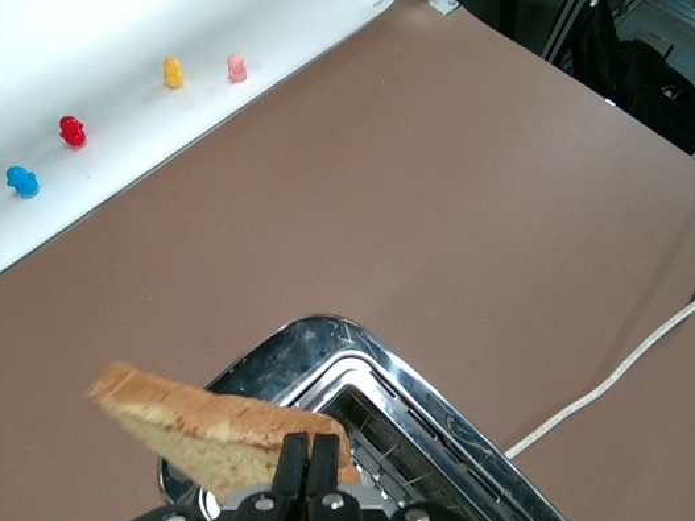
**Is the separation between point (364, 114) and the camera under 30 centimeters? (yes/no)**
No.

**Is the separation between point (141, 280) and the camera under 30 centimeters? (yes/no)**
No.

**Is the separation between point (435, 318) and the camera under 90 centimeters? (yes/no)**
Yes.

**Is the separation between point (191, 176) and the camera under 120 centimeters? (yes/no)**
Yes.

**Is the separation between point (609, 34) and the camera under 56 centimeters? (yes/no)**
No.

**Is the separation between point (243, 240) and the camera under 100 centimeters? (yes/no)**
Yes.

